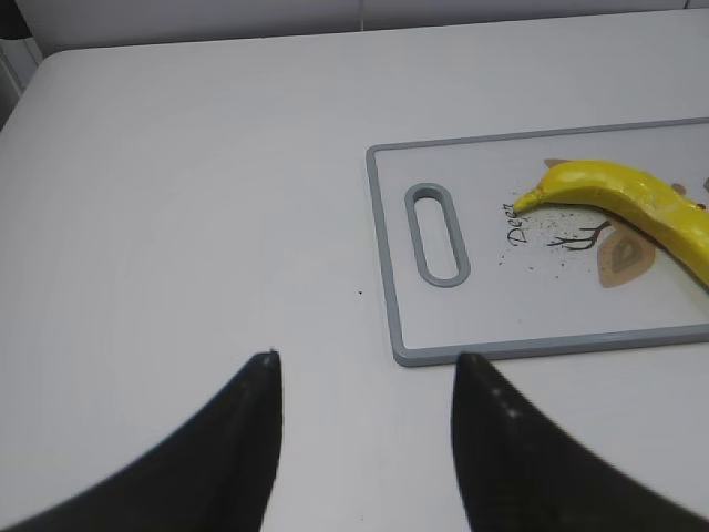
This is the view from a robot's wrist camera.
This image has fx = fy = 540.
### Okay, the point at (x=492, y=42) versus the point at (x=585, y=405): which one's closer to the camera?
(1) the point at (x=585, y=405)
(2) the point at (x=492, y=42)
1

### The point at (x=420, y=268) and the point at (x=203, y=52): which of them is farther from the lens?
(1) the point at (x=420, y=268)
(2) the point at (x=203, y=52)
2

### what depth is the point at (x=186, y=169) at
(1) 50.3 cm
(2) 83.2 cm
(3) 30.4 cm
1

